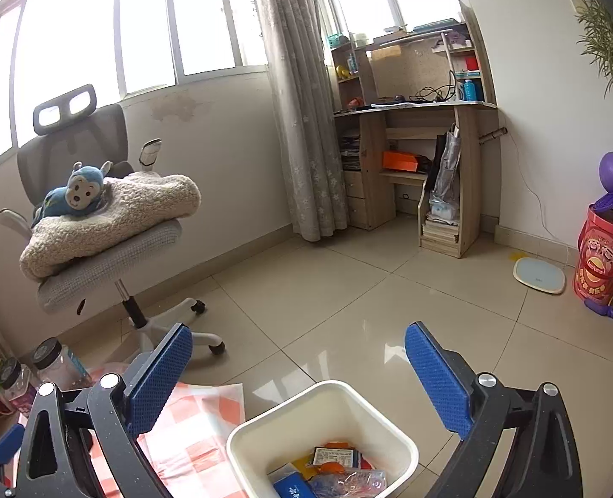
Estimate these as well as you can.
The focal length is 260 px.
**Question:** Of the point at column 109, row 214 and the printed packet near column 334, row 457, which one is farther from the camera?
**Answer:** point at column 109, row 214

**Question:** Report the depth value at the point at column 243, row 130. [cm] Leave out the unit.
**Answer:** 135.1

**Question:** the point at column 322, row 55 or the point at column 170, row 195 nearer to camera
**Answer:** point at column 170, row 195

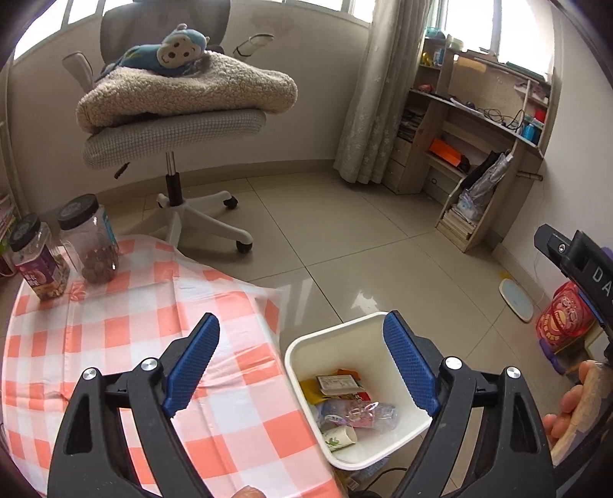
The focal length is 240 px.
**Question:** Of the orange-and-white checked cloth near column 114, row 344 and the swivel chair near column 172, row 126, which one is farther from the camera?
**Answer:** swivel chair

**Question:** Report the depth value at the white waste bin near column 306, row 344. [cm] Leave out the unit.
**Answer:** 36.0

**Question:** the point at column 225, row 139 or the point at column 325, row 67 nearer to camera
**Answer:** point at column 225, row 139

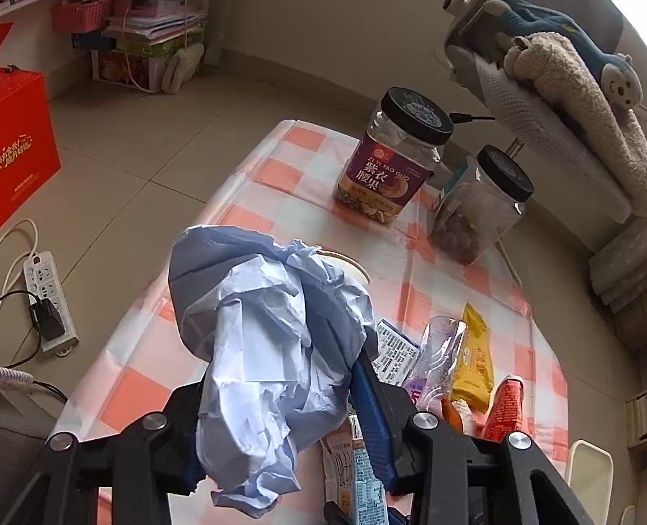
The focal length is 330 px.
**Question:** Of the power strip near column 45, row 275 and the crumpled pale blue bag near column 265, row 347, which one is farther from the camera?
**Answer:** power strip

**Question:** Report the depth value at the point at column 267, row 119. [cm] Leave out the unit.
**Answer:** 102.2

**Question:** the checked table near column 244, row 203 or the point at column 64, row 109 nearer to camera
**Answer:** checked table near column 244, row 203

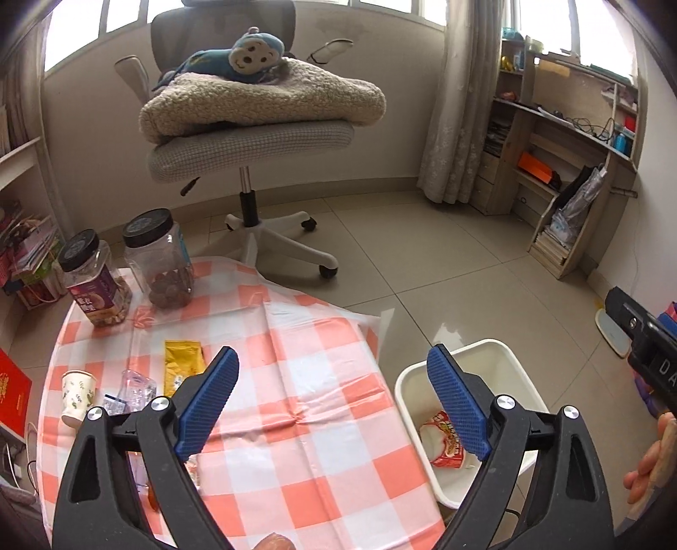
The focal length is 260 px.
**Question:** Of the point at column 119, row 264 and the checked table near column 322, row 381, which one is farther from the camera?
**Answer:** point at column 119, row 264

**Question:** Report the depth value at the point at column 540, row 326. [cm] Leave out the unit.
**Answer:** 73.4

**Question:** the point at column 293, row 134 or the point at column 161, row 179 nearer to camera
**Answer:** point at column 161, row 179

